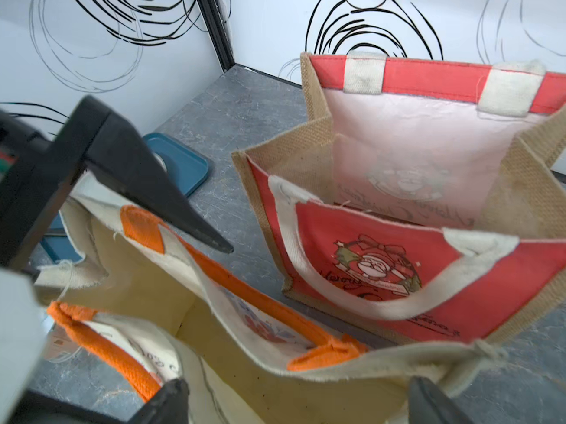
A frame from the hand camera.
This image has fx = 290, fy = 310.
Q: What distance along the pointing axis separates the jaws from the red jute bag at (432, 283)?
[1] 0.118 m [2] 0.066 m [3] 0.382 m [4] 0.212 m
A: 1
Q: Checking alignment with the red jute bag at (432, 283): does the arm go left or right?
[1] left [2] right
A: 2
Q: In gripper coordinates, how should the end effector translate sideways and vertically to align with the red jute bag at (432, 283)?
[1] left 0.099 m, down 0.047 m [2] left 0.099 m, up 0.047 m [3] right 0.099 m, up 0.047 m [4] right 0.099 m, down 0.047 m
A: 4
